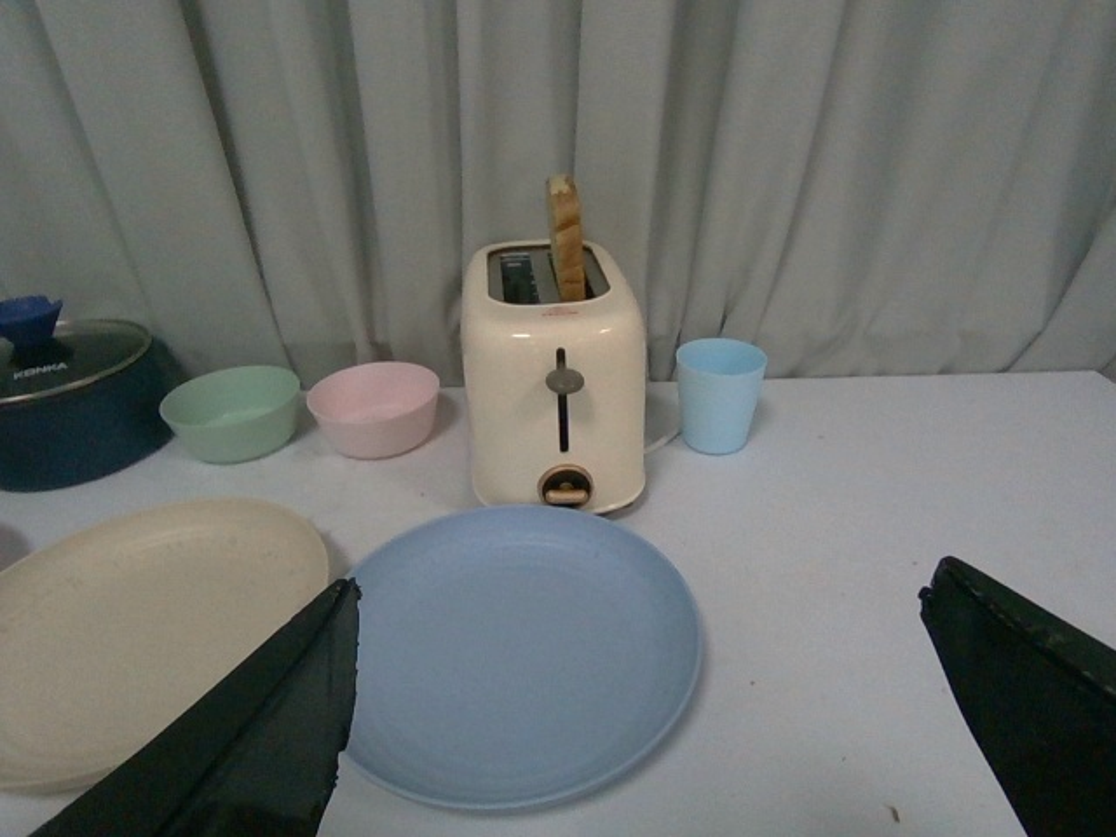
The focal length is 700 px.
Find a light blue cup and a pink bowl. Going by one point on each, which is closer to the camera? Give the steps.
Light blue cup: at (707, 387), depth: about 57.6 cm
Pink bowl: at (386, 391), depth: about 68.1 cm
Comparison: 57.6 < 68.1
Closer: light blue cup
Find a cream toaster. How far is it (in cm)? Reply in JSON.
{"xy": [555, 370], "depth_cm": 44.9}
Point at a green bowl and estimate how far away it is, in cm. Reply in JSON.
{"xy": [234, 426], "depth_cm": 58.5}
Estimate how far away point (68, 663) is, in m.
0.416
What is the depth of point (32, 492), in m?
0.583
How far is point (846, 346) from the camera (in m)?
0.713
